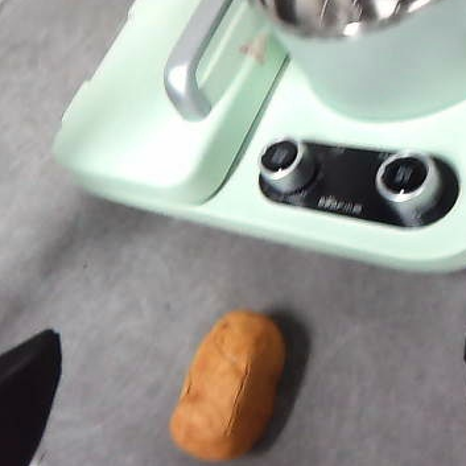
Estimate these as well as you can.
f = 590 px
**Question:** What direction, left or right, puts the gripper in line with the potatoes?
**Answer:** left

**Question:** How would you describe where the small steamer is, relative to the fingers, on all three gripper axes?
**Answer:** right: 2.5 in, up: 2.0 in, forward: 8.3 in

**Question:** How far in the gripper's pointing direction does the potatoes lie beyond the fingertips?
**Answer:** roughly 7.2 in

